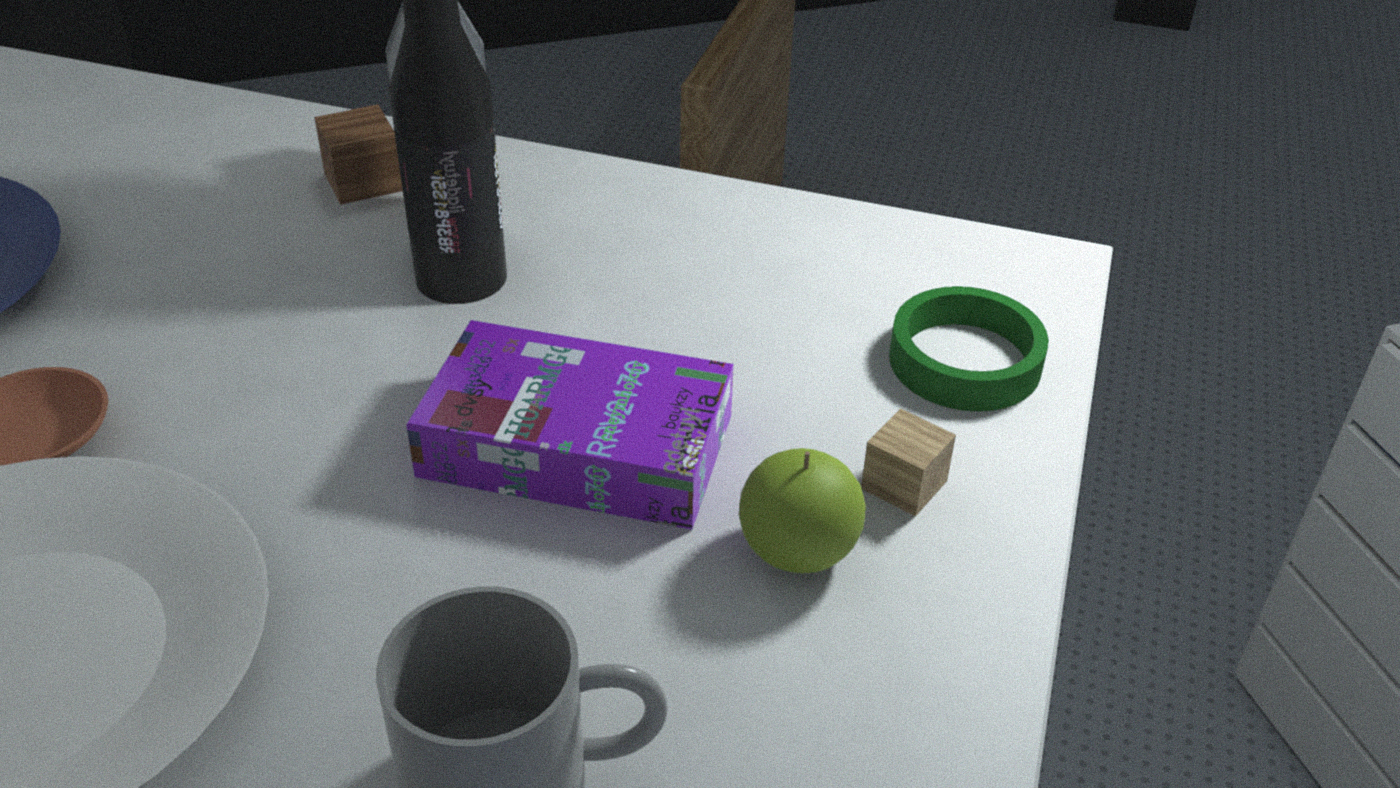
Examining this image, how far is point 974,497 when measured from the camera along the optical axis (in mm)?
749

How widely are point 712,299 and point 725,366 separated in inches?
4.94

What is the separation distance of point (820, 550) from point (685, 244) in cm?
32.5

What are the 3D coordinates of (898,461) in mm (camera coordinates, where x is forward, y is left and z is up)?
(722, -106, -36)

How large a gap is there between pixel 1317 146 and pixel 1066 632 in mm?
1564

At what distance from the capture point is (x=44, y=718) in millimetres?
621

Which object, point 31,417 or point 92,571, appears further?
point 31,417

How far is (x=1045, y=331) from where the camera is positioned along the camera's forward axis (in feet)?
2.708

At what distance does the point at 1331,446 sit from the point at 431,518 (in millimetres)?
1836

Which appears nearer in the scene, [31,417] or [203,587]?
[203,587]

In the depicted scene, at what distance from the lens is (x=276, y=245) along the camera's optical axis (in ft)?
3.020

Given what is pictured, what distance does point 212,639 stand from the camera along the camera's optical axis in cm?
64.6

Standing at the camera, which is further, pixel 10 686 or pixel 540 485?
pixel 540 485

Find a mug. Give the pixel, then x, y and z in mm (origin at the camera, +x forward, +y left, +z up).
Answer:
(495, 689), at (621, 93, -135)

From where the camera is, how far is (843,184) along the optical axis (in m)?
2.732

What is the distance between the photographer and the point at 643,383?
0.754 meters

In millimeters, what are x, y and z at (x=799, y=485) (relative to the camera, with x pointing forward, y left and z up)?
(670, -49, -45)

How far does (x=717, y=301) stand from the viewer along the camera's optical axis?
88.2 cm
